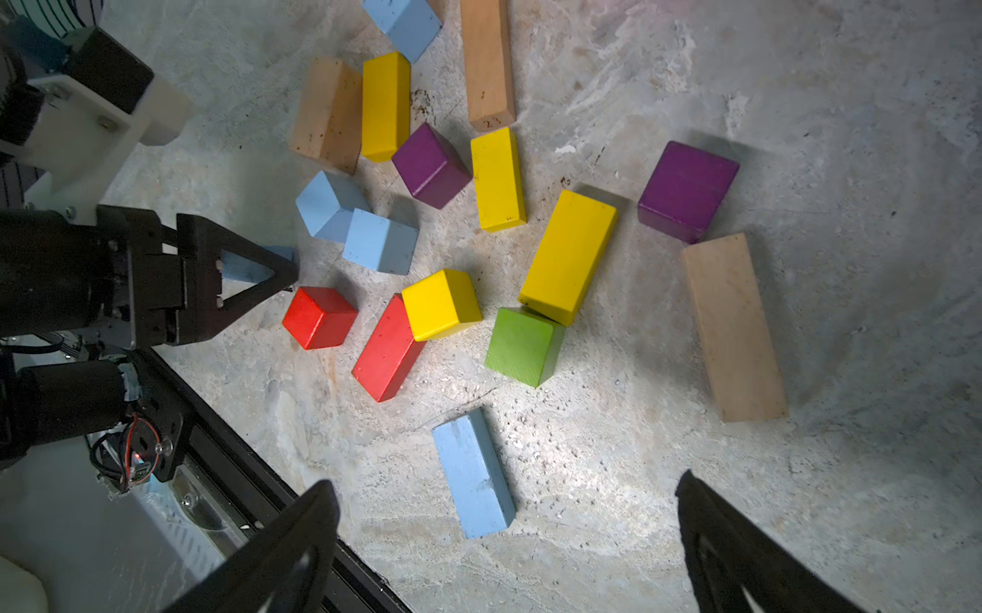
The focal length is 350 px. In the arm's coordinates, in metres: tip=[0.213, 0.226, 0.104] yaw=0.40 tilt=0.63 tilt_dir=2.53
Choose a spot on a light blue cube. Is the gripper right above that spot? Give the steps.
Light blue cube: pixel (472, 467)
Going straight down, the gripper lands at: (568, 412)
Offset right in the picture ≈ -0.052 m
Offset up in the picture ≈ -0.030 m
Picture right, in the arm's axes = (cos(yaw), sin(yaw)) = (cos(0.40), sin(0.40)) = (0.921, 0.389)
Picture up, in the arm's axes = (-sin(yaw), cos(yaw)) = (-0.389, 0.921)
Move = offset right × picture right + offset up × picture up = -0.052 × (0.921, 0.389) + (-0.030) × (-0.389, 0.921) = (-0.036, -0.048) m
Goal = tip + move = (0.213, 0.226) + (-0.036, -0.048) = (0.177, 0.178) m
Distance to move = √((-0.036)² + (-0.048)²) = 0.060 m
Lined up (within 0.02 m)? 0.060 ≥ 0.02, so no
